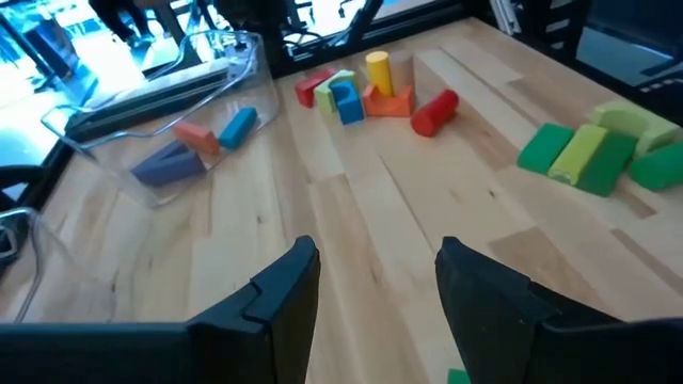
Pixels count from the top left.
Wiping the photo from its left edge toward its right edge, which gets reached sooner, the green block located at (539, 154) or the orange arch block located at (382, 106)?
Answer:
The orange arch block
Which horizontal direction in the image must a gripper holding the orange arch block located at (382, 106) go to deliver it to the green block located at (539, 154), left or right?
Answer:
Right
